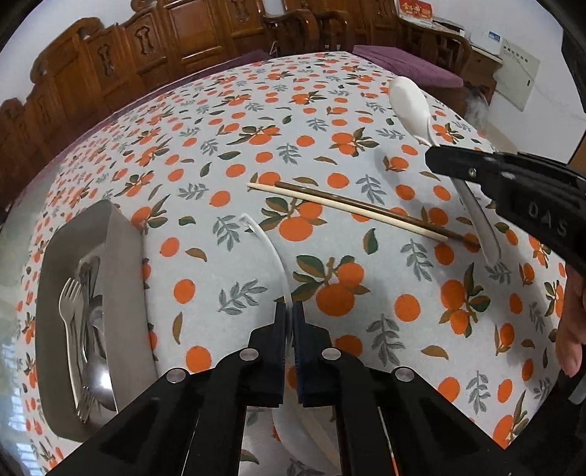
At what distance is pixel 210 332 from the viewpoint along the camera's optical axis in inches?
6.08

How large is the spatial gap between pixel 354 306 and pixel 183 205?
188mm

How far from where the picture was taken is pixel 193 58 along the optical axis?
2.655 ft

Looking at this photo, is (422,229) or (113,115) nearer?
(422,229)

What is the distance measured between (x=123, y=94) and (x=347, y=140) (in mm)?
1212

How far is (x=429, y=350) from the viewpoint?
0.133 metres

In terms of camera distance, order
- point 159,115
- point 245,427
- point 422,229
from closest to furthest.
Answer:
point 245,427 → point 422,229 → point 159,115

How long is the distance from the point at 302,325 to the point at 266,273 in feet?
0.270

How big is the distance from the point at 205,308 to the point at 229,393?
117 mm

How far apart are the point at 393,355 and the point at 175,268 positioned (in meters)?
0.187

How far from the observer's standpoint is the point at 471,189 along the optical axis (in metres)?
0.209

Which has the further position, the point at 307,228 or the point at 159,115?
the point at 159,115

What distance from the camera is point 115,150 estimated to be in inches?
12.75

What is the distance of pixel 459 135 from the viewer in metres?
0.266

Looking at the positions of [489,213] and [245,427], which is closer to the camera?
[245,427]

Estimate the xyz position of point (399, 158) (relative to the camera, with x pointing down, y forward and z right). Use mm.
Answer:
(-90, 235, 119)

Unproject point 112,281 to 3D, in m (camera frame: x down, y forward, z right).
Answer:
(0.030, 0.131, -0.131)

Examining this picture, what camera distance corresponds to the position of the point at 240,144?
0.267 meters

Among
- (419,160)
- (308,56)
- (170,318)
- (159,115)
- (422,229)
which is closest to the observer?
(170,318)

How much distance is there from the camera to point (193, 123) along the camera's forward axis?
0.317 metres

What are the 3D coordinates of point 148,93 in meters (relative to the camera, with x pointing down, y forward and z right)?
(-0.708, 0.814, -0.686)

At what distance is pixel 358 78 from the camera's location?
0.374 m

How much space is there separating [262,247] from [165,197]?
0.450 feet
